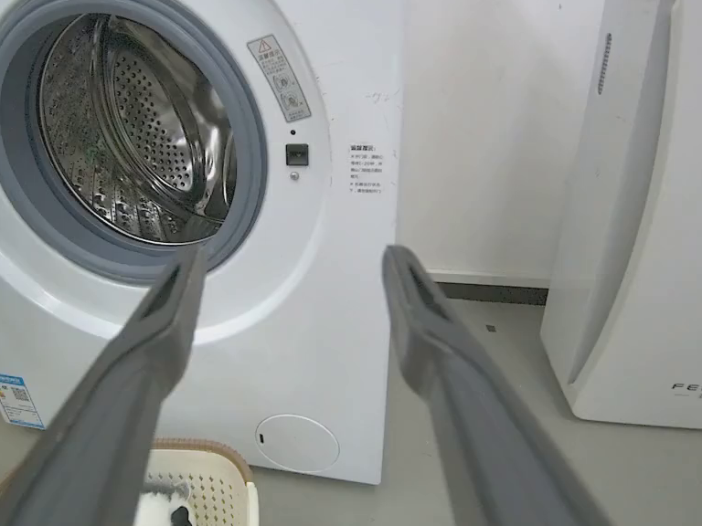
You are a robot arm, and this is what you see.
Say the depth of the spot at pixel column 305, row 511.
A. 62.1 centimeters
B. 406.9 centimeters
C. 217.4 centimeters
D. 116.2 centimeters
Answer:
A
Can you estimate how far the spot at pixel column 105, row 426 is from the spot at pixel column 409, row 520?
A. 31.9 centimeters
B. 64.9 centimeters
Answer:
B
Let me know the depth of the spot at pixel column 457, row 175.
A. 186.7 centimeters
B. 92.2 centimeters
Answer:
B
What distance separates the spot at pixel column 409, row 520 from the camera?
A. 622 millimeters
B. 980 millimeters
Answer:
A
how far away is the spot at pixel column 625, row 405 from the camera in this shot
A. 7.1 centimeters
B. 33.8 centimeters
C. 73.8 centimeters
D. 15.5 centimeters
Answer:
C
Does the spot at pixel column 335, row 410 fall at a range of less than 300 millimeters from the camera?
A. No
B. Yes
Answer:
A
